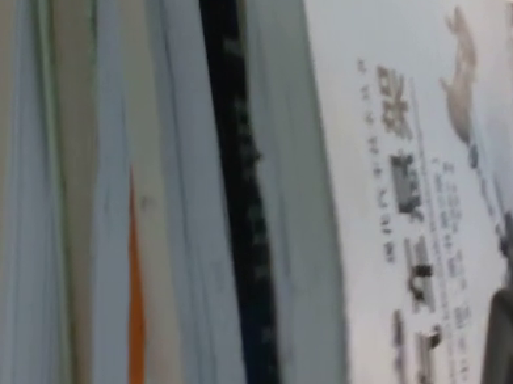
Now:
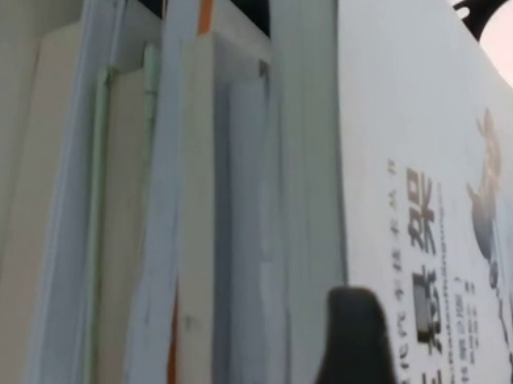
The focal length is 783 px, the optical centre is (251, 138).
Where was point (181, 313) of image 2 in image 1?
[137, 195]
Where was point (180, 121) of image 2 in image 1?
[116, 13]
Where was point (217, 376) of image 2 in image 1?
[176, 247]
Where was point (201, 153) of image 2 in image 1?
[138, 41]
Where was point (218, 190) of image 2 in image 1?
[158, 74]
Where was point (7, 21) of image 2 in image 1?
out of view
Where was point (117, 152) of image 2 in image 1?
[64, 55]
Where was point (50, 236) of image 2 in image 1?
[9, 142]
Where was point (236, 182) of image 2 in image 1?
[176, 65]
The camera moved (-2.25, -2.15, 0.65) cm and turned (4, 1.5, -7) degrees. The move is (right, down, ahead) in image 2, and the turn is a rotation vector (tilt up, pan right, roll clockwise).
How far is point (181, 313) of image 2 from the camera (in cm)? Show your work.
Same point in image 1: (137, 195)
Lens distortion: small
Without the rotation = (137, 195) rotated by (-4, -1.5, 7) degrees = (106, 235)
Disparity in y = 235 - 313 = -78 px
Pixels from centre = 235 - 138 = 97 px
Depth = (focal length * move down - pixels from centre * move ahead) / disparity = (783 * (-2.15) - 97 * 0.65) / (-78) = (-1683.45 - 63.05) / (-78) = -1746.5 / (-78) = 22.4 cm
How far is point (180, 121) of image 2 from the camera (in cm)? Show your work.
Same point in image 1: (116, 13)
Lens distortion: small
Without the rotation = (116, 13) rotated by (-4, -1.5, 7) degrees = (109, 51)
Disparity in x = 109 - 180 = -71 px
Pixels from centre = 109 - 251 = -142 px
Depth = (focal length * move right - pixels from centre * move ahead) / disparity = (783 * (-2.25) - (-142) * 0.65) / (-71) = (-1761.75 - (-92.3)) / (-71) = -1669.45 / (-71) = 23.5 cm
